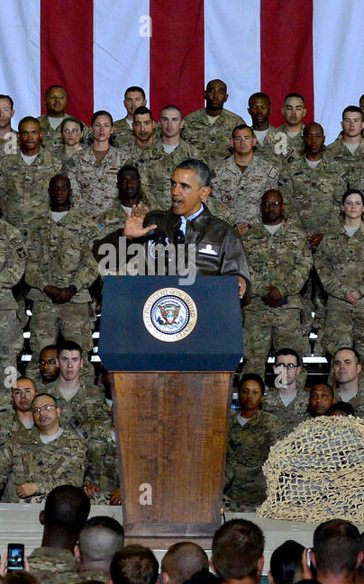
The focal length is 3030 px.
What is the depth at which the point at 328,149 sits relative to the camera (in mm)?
21064

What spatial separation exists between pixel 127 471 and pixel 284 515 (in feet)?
7.34

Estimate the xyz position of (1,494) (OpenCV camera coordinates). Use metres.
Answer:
(-1.01, 1.14, 16.94)

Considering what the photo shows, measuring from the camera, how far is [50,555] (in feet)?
35.3

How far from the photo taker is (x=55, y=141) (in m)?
21.2

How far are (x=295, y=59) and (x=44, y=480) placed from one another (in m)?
7.19

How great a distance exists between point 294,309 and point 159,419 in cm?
711

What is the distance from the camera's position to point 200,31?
23.2 meters

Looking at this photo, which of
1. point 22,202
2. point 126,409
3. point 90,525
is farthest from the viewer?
point 22,202

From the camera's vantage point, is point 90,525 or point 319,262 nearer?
point 90,525

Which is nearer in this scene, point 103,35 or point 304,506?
point 304,506

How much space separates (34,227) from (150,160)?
1258 millimetres

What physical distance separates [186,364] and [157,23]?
35.8 ft

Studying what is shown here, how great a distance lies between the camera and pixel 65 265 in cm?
1965

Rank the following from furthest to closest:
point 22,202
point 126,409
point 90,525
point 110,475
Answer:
point 22,202 → point 110,475 → point 126,409 → point 90,525

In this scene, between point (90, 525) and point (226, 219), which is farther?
point (226, 219)

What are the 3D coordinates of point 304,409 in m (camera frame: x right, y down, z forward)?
(0.75, 0.72, 18.38)

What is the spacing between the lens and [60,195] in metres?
19.8

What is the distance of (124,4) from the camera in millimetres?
23396

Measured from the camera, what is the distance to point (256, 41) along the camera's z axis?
2320cm

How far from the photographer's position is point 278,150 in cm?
2128

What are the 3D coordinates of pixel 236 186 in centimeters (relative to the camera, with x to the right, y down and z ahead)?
(37, -71, 2043)

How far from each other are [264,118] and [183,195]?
8508 millimetres
